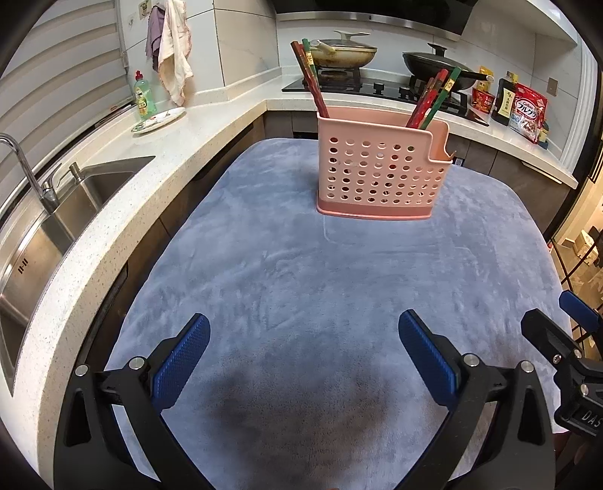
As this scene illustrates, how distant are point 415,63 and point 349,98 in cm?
34.6

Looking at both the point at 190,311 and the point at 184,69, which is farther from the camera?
the point at 184,69

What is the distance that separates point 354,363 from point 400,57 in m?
1.273

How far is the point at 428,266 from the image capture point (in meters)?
0.271

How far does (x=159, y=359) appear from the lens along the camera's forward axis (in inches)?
2.68

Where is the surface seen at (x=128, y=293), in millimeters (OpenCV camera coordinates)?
(-263, 73, 272)

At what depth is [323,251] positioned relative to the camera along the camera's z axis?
0.954 feet

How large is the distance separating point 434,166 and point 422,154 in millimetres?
29

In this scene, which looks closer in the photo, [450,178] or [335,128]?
[335,128]

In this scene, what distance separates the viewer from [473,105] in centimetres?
73.5

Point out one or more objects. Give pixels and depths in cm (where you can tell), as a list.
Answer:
- plate (158,121)
- pink perforated utensil holder (381,170): 26.8 cm
- grey-blue cloth (302,283): 26.2 cm
- dish soap bottle (143,94): 58.6 cm
- steel sink (57,226)

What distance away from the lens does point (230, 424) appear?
0.162 metres

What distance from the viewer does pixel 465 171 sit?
435 millimetres

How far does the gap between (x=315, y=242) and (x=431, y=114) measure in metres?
0.223

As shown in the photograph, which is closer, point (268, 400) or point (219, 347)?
point (268, 400)

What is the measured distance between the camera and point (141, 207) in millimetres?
284

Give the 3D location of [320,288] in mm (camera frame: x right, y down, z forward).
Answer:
(20, 49, 258)

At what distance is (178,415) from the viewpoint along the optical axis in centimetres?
16.0
